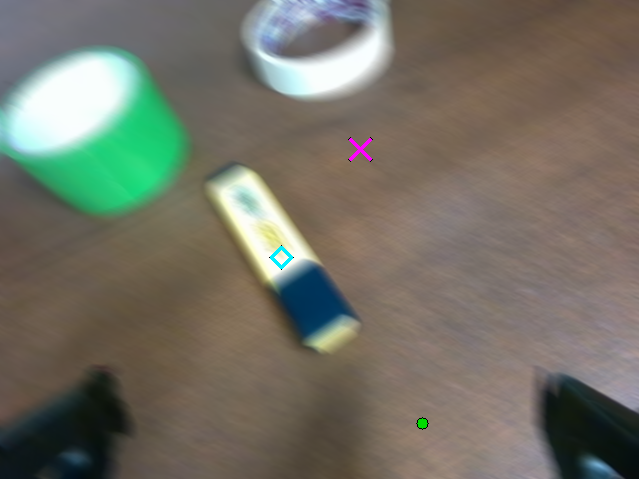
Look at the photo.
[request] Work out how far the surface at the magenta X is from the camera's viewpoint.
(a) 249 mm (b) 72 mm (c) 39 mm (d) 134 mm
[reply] (a) 249 mm
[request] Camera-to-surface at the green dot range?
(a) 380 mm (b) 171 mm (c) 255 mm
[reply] (b) 171 mm
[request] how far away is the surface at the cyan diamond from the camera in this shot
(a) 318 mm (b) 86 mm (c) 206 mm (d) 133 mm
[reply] (c) 206 mm
